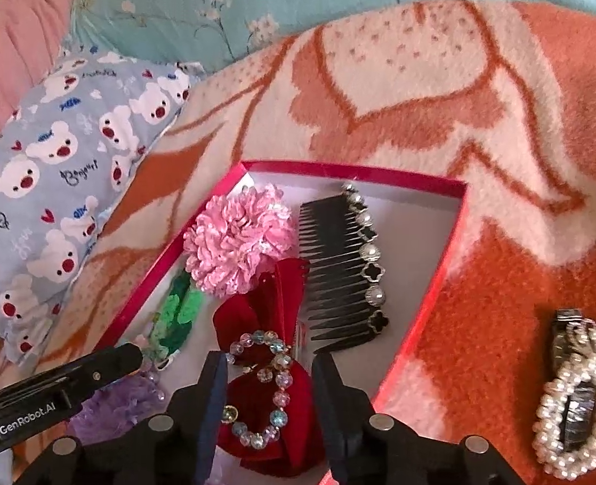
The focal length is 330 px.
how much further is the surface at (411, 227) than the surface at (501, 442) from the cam 3.7 in
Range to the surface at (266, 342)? 6.7 in
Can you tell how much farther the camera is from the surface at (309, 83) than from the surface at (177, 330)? 5.5 in
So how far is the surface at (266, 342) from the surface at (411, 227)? 4.7 in
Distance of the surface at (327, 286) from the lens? 7.4 in
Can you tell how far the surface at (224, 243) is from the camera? 8.9 in
